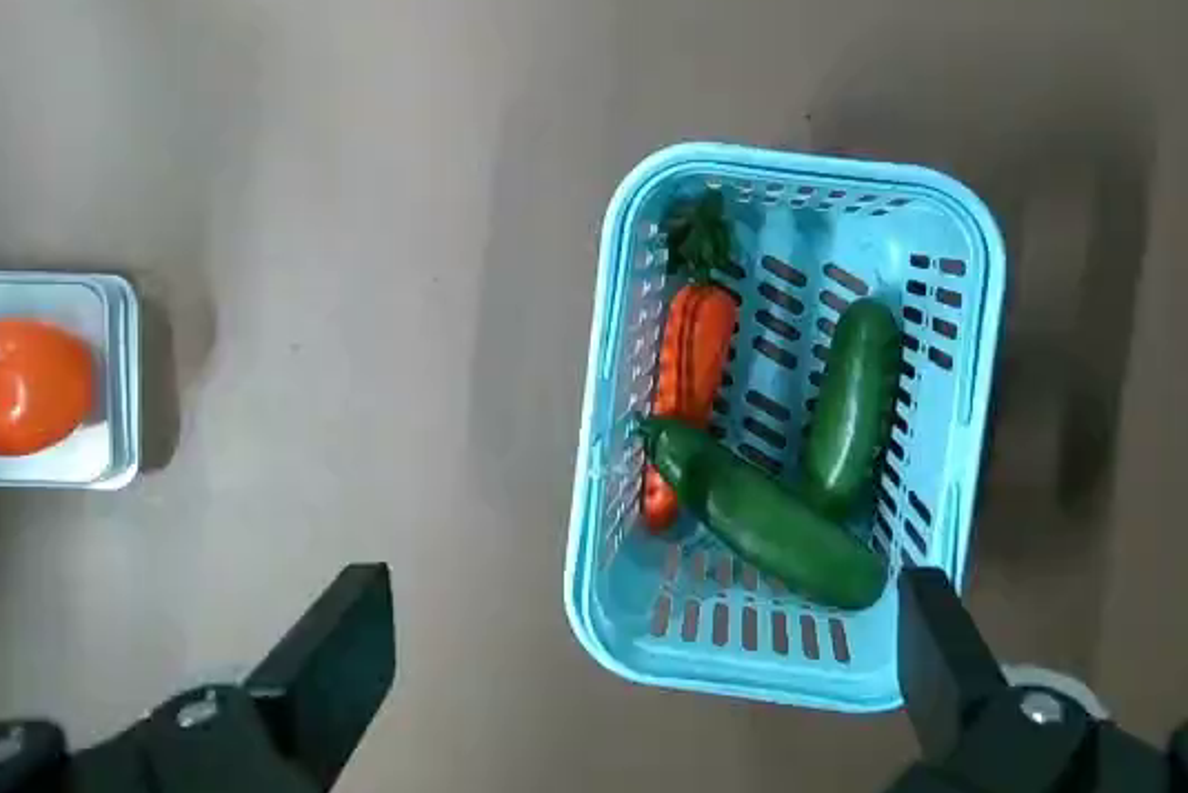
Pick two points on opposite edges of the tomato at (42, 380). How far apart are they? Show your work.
Real size ≈ 7.8 cm
Edges: (42, 323), (42, 449)
Size in pixels = 449 - 323 = 126 px
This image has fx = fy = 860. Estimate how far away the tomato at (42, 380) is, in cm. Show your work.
Distance = focal length * real size / size in pixels = 860 * 7.8 / 126 = 53.2 cm
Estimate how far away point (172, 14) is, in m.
0.589
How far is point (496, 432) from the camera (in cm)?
59.1
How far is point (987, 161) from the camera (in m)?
0.567
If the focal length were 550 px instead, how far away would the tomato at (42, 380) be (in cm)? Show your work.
Distance = focal length * real size / size in pixels = 550 * 7.8 / 126 = 34.0 cm
